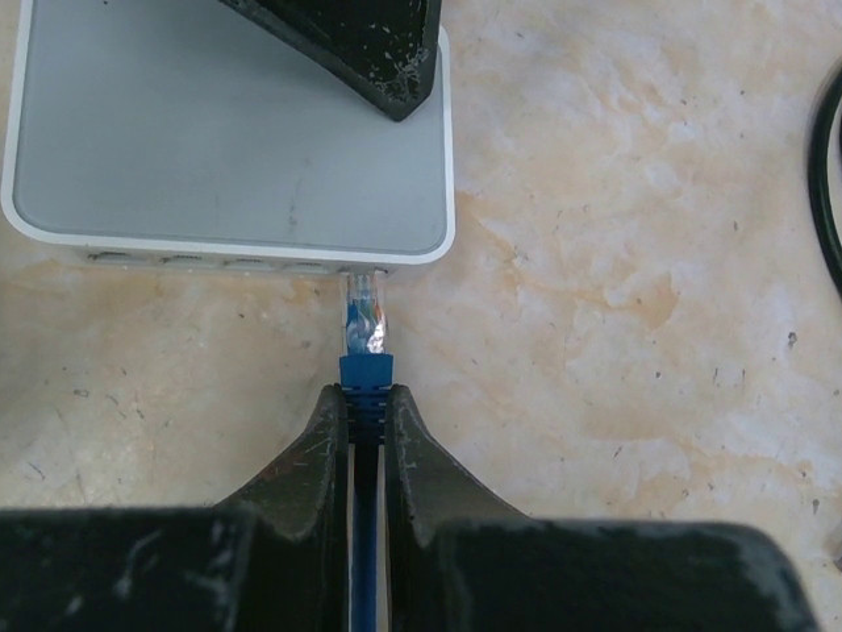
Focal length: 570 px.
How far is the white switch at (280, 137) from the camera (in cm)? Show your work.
True size: about 10.3 cm
Edges: (8, 122), (452, 147)
Apparent size = sqrt((452 - 8)^2 + (147 - 122)^2) = 445 px
Distance from the camera = focal length * true size / apparent size = 570 * 10.3 / 445 = 13.2 cm
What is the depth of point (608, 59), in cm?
19.7
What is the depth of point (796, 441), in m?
0.19
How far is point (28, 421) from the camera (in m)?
0.13
